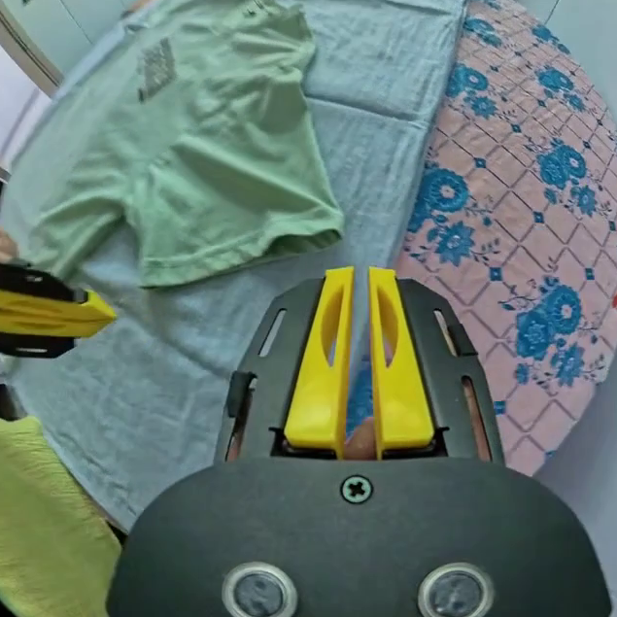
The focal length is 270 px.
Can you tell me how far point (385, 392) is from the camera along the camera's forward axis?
0.07 meters

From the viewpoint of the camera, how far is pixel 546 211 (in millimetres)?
202

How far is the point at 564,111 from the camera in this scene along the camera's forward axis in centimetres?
19.5

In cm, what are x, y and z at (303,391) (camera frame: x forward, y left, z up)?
(7.4, 0.2, -2.3)

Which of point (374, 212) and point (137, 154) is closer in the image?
point (374, 212)

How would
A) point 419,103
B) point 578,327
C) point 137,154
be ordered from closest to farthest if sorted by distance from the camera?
point 578,327 < point 419,103 < point 137,154

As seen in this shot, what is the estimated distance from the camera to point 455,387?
0.07 metres

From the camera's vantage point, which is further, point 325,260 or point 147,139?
point 147,139

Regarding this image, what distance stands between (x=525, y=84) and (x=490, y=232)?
0.888 ft

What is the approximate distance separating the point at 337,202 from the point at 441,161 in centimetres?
12.1

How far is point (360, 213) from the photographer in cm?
23.9

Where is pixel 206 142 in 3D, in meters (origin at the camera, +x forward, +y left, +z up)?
(0.282, 0.132, 0.193)

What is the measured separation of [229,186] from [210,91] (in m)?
0.17

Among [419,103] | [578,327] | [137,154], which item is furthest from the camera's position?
[137,154]

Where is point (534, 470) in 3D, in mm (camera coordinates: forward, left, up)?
(185, -218, -177)

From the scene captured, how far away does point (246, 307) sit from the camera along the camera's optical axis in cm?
25.5

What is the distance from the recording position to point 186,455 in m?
0.26

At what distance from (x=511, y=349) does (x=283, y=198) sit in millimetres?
266

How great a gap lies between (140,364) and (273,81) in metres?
0.35

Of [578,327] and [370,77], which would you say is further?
[370,77]

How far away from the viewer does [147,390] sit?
27.5 centimetres

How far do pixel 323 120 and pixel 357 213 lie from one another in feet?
0.41

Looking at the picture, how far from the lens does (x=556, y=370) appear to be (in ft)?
0.62
